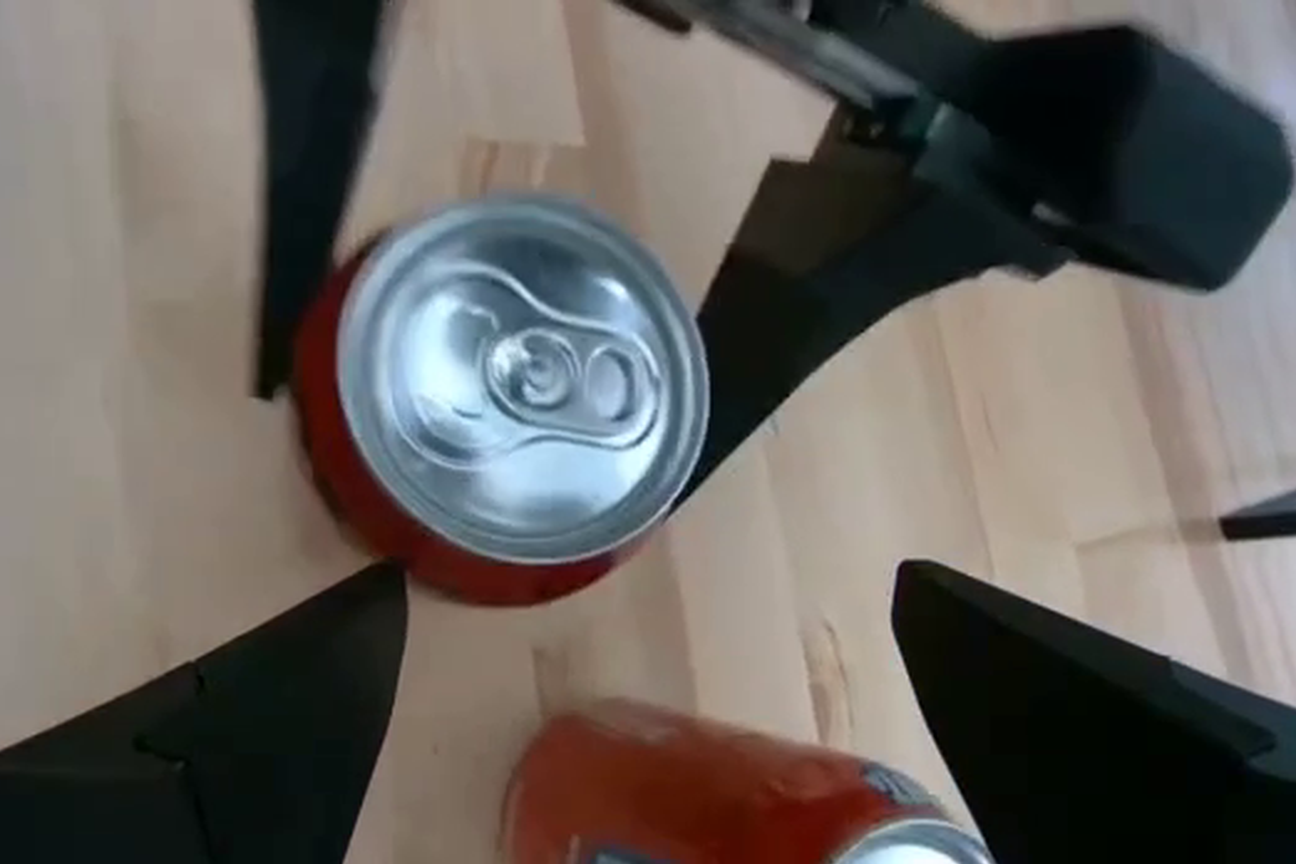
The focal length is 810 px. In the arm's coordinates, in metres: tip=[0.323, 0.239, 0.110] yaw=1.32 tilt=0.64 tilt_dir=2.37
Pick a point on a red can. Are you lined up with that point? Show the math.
Red can: at (666, 803)
Where the gripper would land if lowered straight down: (468, 596)
Gap right in the picture ≈ 0.021 m
Gap up in the picture ≈ -0.038 m
Picture right, in the arm's axes = (cos(yaw), sin(yaw)) = (cos(1.32), sin(1.32)) = (0.248, 0.969)
Picture up, in the arm's axes = (-sin(yaw), cos(yaw)) = (-0.969, 0.248)
Move = gap right × picture right + gap up × picture up = 0.021 × (0.248, 0.969) + (-0.038) × (-0.969, 0.248) = (0.042, 0.011) m
New position = tip + move = (0.323, 0.239) + (0.042, 0.011) = (0.365, 0.250) m
Length of the move = √(0.042² + 0.011²) = 0.043 m
Lined up (within 0.02 m)? 0.043 ≥ 0.02, so no
